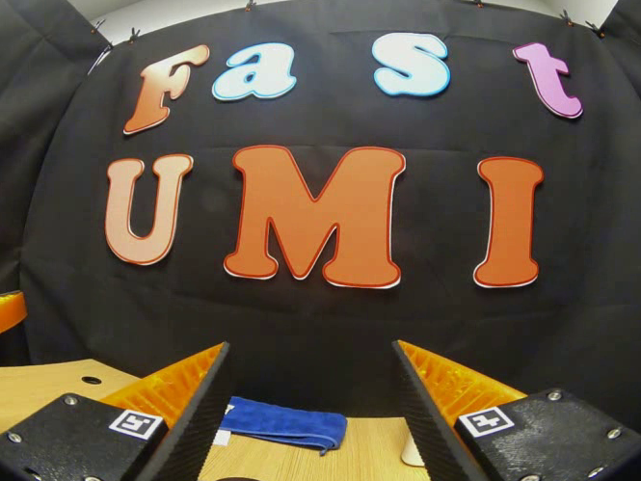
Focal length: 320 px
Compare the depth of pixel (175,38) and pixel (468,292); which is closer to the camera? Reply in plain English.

That's pixel (468,292).

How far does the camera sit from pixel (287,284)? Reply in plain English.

Looks like 58.3 cm.

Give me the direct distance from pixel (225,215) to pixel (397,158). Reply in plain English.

They're about 37.7 cm apart.

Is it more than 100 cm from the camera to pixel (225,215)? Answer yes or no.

no

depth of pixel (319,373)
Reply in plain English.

The camera is 56.3 cm from pixel (319,373).

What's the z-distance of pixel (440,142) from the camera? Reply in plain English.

About 57.2 cm.

